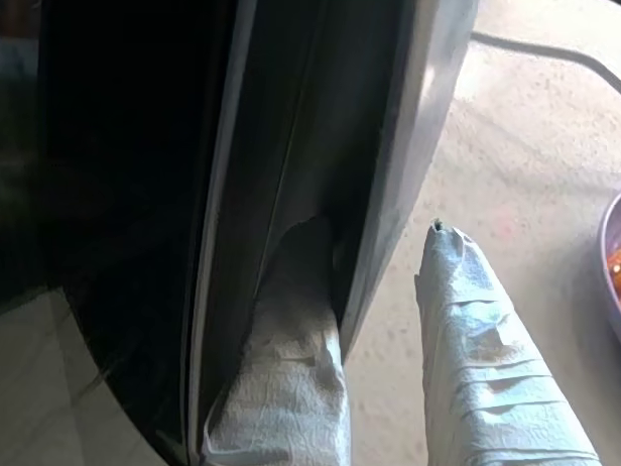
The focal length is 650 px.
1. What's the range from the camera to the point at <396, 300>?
317 millimetres
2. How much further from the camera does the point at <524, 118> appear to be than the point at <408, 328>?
136 millimetres
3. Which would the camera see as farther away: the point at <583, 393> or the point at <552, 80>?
The point at <552, 80>
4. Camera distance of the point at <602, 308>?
347 millimetres
